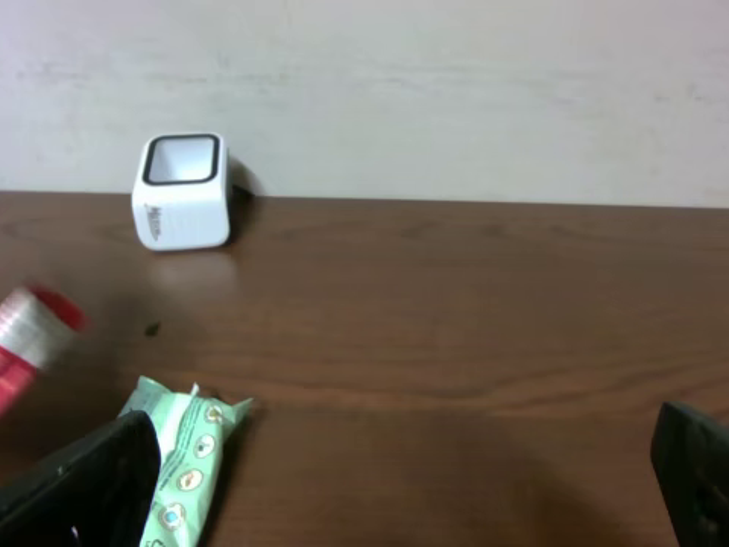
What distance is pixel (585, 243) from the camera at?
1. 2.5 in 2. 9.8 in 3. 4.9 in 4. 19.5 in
4

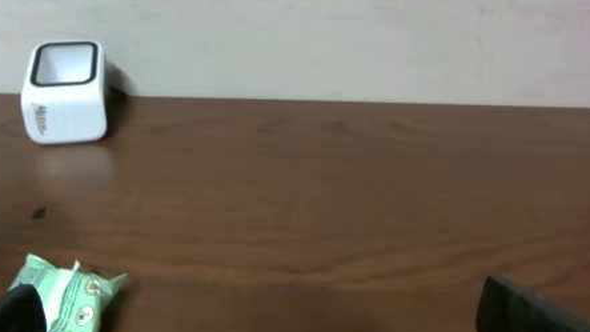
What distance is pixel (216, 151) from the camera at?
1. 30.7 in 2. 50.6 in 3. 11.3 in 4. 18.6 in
4

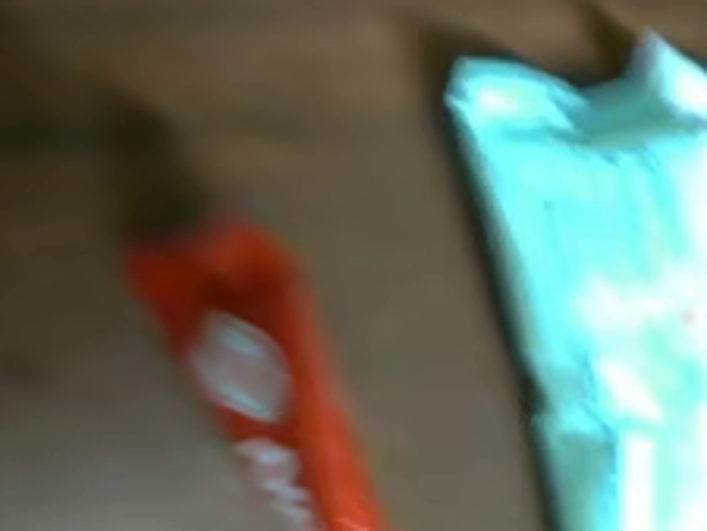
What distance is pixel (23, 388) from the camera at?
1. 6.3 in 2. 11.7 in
1

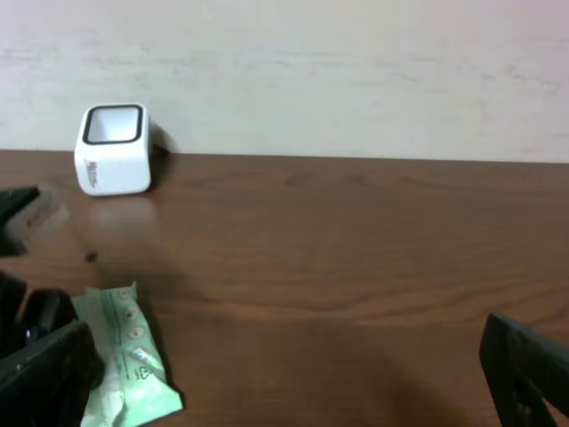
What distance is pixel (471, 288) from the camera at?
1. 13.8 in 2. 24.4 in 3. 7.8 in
1

